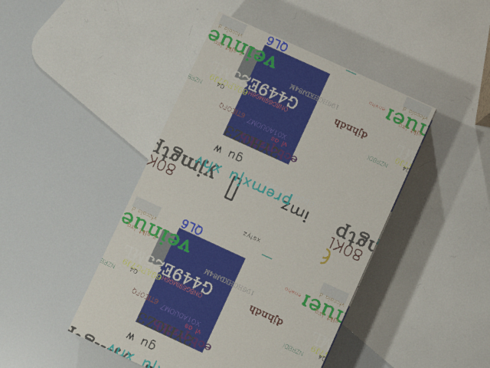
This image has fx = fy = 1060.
The camera is separated from point (253, 191) by 598 mm.
The depth of point (201, 171) is 600 mm.
The camera's distance to point (238, 157) comes out to 600 mm.
